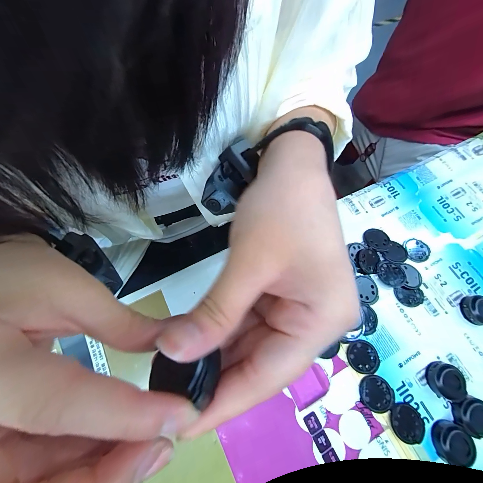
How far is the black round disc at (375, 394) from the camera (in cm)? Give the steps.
Edges: (377, 375), (377, 413)
Real size ≈ 3.5 cm
Size in the image = 413 - 375 = 38 px
Focal length ≈ 220 px
Distance = focal length · real size / size in the image = 220 · 3.5 / 38 = 20.3 cm
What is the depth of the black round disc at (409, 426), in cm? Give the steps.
Edges: (407, 403), (407, 444)
Real size ≈ 3.6 cm
Size in the image = 444 - 403 = 41 px
Distance = focal length · real size / size in the image = 220 · 3.6 / 41 = 19.3 cm
